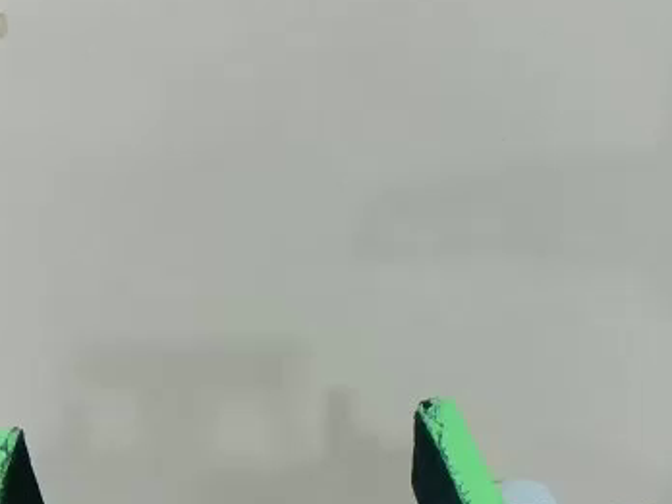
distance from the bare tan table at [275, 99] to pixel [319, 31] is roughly 33 millimeters
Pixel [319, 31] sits 262 millimeters from the camera.
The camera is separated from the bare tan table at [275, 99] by 260 millimeters.
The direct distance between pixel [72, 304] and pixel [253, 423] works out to 82 millimeters.
